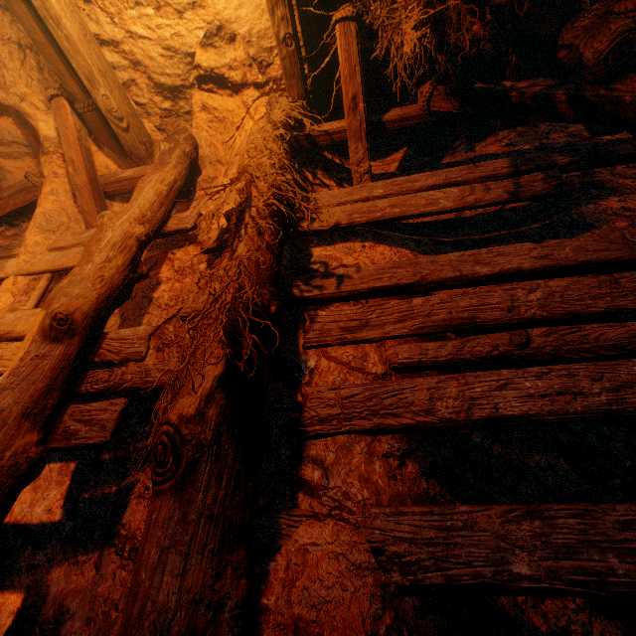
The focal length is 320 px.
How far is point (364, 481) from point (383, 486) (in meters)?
0.08

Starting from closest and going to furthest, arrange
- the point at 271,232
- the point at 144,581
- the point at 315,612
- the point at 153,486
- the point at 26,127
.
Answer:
the point at 144,581 → the point at 315,612 → the point at 153,486 → the point at 271,232 → the point at 26,127

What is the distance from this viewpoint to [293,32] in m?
2.46

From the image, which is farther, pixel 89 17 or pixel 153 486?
pixel 89 17

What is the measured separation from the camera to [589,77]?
2318 mm

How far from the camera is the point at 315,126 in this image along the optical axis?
114 inches

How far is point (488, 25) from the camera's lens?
2740 mm

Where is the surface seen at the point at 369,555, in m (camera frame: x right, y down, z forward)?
(0.18, 0.82, 1.10)

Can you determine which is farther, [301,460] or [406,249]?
[406,249]

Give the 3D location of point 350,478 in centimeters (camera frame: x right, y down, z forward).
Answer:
(13, 64, 127)

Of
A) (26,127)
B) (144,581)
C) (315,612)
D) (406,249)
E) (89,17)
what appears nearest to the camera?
(144,581)

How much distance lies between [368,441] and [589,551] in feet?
2.53

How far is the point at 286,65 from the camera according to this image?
8.59ft

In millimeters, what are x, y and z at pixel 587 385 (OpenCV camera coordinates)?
(1123, 279, 1323)

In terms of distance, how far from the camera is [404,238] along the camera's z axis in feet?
8.43

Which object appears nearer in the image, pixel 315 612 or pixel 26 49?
pixel 315 612

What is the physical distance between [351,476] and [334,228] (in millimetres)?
1691

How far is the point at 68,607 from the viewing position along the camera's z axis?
57.6 inches

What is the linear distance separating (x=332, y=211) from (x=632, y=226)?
2011 millimetres

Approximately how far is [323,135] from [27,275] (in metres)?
2.87

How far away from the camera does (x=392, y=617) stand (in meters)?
0.98

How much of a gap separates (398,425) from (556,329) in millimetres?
896

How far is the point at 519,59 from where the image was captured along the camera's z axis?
2617 millimetres
